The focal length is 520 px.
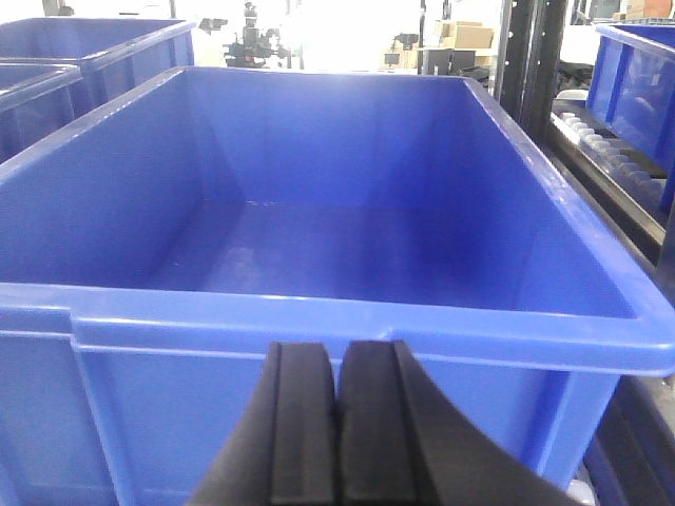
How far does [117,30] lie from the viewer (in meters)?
1.040

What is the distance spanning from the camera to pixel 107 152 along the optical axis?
43.0 cm

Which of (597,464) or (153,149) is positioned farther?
(153,149)

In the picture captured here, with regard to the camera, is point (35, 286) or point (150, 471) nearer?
point (35, 286)

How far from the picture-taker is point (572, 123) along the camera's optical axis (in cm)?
102.4

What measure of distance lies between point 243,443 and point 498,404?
184 mm

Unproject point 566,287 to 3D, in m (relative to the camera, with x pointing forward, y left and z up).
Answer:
(0.280, -0.122, -0.028)

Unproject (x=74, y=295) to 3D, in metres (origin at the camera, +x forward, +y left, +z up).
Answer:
(0.213, 0.107, -0.025)

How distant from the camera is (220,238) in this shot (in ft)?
1.945

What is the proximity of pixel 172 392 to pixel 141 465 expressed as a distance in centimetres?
6.0

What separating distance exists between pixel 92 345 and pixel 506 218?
0.983ft

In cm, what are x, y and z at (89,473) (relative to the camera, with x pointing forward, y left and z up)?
(27.3, 12.9, -12.4)

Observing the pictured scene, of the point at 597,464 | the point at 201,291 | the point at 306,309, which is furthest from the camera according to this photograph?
the point at 201,291

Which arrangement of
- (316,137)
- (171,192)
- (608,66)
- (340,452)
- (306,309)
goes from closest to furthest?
1. (340,452)
2. (306,309)
3. (171,192)
4. (316,137)
5. (608,66)

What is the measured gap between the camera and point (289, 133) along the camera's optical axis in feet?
2.096

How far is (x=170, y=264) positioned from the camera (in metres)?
0.542

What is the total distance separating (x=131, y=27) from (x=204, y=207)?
1.918ft

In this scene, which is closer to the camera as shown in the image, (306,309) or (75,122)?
(306,309)

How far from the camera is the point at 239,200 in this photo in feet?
2.220

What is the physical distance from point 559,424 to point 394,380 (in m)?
0.176

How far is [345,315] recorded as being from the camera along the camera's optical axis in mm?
208

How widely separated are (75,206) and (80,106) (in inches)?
12.28

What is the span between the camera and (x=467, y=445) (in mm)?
75
